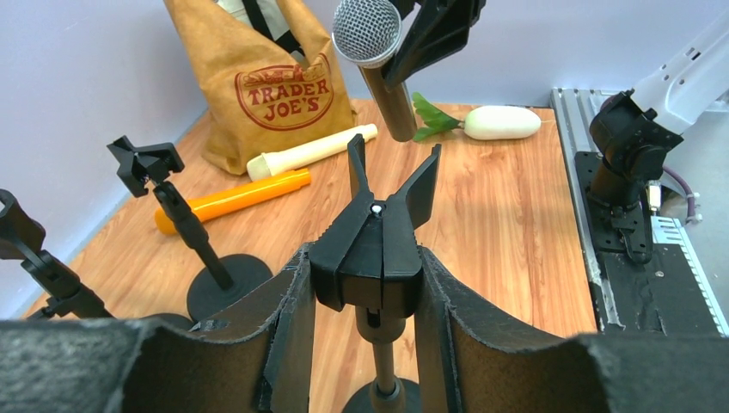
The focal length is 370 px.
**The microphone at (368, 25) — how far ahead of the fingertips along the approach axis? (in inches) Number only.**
6.9

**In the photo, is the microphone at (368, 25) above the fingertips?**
yes

